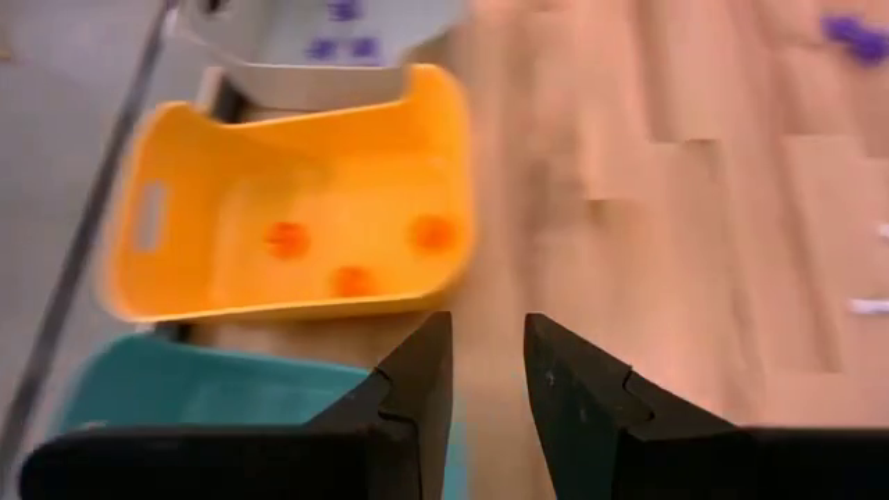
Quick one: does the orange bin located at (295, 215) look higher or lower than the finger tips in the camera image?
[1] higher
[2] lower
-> 1
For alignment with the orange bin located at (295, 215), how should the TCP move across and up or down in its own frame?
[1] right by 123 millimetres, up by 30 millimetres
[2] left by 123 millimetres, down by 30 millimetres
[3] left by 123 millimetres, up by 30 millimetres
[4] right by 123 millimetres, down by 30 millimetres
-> 2
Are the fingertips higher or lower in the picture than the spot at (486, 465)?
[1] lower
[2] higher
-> 2
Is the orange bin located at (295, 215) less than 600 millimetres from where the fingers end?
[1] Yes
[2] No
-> 1
